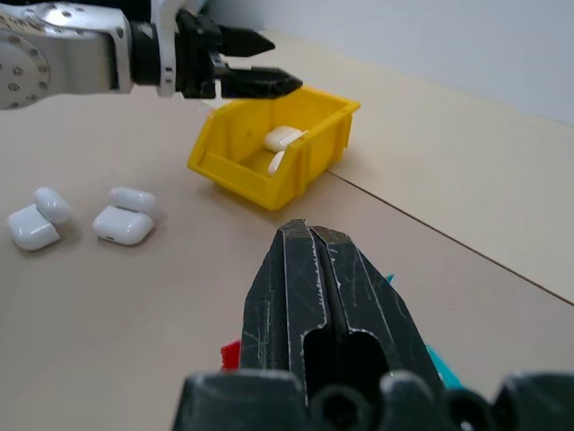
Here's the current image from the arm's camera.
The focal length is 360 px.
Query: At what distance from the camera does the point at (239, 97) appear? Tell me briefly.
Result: The depth of the point at (239, 97) is 334 millimetres.
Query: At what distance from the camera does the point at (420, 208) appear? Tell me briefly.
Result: The depth of the point at (420, 208) is 393 millimetres.
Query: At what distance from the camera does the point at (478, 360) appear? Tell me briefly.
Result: The depth of the point at (478, 360) is 257 millimetres.
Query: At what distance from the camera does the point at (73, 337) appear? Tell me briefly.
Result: The depth of the point at (73, 337) is 266 millimetres.
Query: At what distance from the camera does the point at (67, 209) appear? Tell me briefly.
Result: The depth of the point at (67, 209) is 335 millimetres.
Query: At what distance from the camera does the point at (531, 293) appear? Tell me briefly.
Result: The depth of the point at (531, 293) is 306 millimetres.
